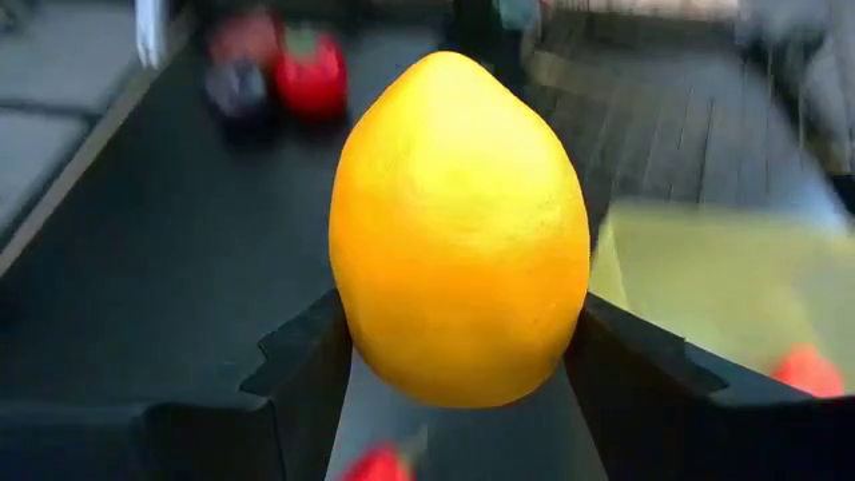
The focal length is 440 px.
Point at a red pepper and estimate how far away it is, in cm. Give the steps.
Position in the image: (310, 72)
Edge pixels: (274, 74), (346, 74)
Size in pixels = 346 − 274 = 72 px
Actual size ≈ 6.6 cm
Depth = focal length × actual size / size in pixels = 440 × 6.6 / 72 = 40.3 cm
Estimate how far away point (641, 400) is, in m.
0.073
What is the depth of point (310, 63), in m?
0.397
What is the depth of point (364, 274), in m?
0.083
